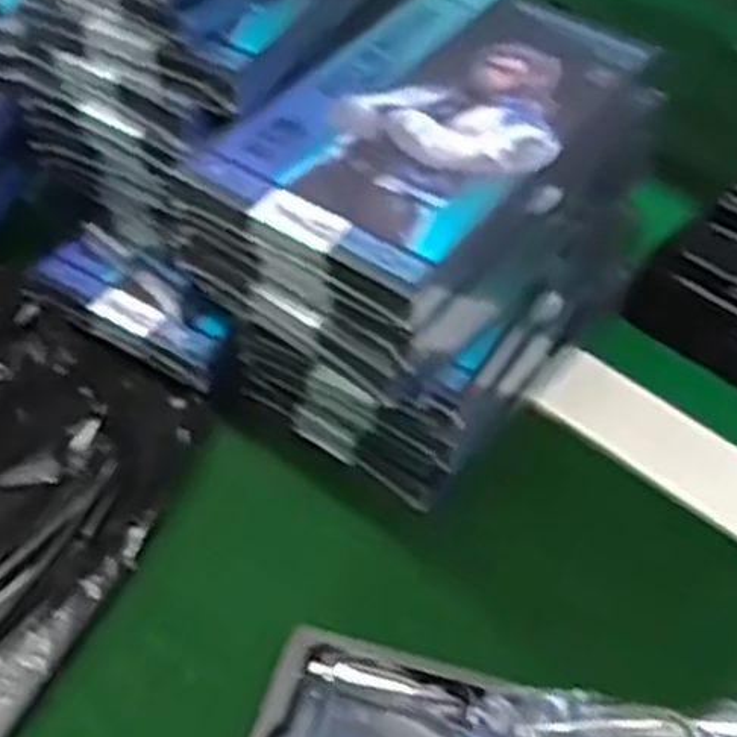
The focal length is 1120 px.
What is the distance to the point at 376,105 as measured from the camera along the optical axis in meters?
0.39

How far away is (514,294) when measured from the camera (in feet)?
1.34

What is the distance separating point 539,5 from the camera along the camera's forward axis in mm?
444

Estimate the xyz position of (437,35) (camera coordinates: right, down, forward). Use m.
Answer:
(0.026, -0.124, 0.425)

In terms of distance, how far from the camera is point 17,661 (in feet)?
1.25

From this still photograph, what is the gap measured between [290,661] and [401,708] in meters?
0.04

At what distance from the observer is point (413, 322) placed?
341mm

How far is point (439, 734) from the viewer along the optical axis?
0.37m

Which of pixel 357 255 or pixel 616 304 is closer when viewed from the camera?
pixel 357 255

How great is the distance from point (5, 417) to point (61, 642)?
106mm

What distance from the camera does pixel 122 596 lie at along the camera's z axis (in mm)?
403

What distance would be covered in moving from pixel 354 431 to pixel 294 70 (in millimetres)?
142

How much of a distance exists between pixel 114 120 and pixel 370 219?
122 millimetres

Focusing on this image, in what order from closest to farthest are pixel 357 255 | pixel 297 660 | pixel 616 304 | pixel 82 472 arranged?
pixel 357 255 → pixel 297 660 → pixel 82 472 → pixel 616 304

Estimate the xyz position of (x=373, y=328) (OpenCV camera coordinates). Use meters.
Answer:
(0.002, -0.013, 0.356)

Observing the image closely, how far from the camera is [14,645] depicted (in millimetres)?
384

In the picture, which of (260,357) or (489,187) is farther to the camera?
(260,357)

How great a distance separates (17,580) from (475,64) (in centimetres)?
24.9

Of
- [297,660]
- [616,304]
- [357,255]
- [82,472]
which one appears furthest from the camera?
[616,304]

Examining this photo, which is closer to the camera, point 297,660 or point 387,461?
point 297,660

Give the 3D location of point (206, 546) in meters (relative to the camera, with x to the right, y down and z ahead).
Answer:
(-0.061, 0.067, 0.420)

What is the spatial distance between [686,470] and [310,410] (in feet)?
0.53

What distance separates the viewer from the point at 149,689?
38.2 cm
